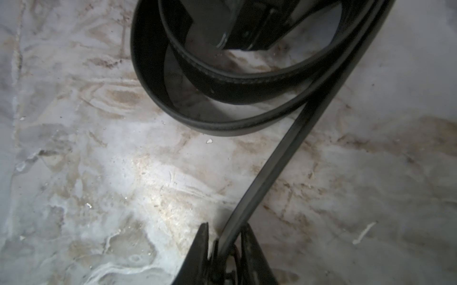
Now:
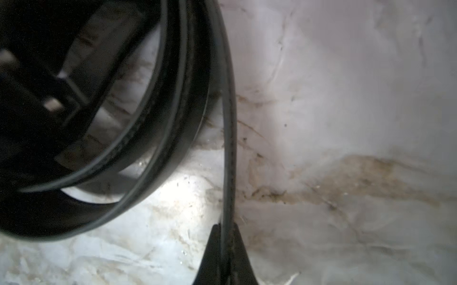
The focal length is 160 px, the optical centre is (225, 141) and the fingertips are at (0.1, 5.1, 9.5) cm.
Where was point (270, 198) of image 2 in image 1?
[354, 145]
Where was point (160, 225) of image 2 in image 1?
[242, 160]
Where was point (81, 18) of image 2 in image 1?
out of view
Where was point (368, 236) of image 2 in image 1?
[442, 191]
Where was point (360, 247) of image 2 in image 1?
[435, 201]
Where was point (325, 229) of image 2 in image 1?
[403, 180]
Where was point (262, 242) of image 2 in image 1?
[342, 187]
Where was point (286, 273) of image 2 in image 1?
[363, 221]
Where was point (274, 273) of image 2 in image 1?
[350, 220]
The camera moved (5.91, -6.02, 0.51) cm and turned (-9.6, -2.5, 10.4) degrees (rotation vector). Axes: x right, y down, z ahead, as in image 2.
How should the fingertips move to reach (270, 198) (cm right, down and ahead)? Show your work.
Same point in image 1: (354, 145)
Lens distortion: small
With the camera's turn undone = (354, 145) rotated by (9.6, 2.5, -10.4) degrees = (365, 92)
Disparity in y = 92 - 198 = -106 px
Pixels from centre = 92 - 141 = -49 px
Depth = (focal length · move down - pixels from centre · move ahead) / disparity = (160 · (-6.02) - (-49) · 0.51) / (-106) = (-963.2 - (-24.99)) / (-106) = -938.21 / (-106) = 8.9 cm
Right of the camera ≈ 2.5 cm
Down from the camera ≈ 2.9 cm
From the fingertips = (right, down, depth) - fingertips = (2.5, 2.9, 8.9) - (0.1, 5.1, 9.5) = (2.4, -2.2, -0.6) cm
Between the fingers? no
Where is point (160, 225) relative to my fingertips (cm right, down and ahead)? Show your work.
Same point in image 1: (242, 160)
Lens distortion: small
With the camera's turn undone = (242, 160) rotated by (9.6, 2.5, -10.4) degrees = (250, 129)
Disparity in y = 129 - 225 = -96 px
Pixels from centre = 129 - 141 = -12 px
Depth = (focal length · move down - pixels from centre · move ahead) / disparity = (160 · (-6.02) - (-12) · 0.51) / (-96) = (-963.2 - (-6.12)) / (-96) = -957.08 / (-96) = 10.0 cm
Right of the camera ≈ -4.1 cm
Down from the camera ≈ 4.9 cm
From the fingertips = (right, down, depth) - fingertips = (-4.1, 4.9, 10.0) - (0.1, 5.1, 9.5) = (-4.2, -0.2, 0.5) cm
Between the fingers? maybe
